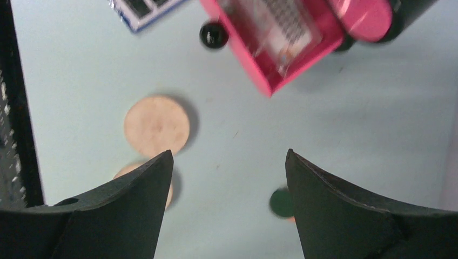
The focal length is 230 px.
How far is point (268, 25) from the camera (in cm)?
26.2
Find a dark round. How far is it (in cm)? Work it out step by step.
Location: (214, 35)
Edge pixels: (206, 23), (220, 48)
Apparent span = sqrt((220 - 206)^2 + (48 - 23)^2) = 29 px
Real span ≈ 2.8 cm
Depth = focal length * real span / apparent span = 230 * 2.8 / 29 = 22.2 cm
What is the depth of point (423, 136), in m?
0.432
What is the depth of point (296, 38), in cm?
27.1
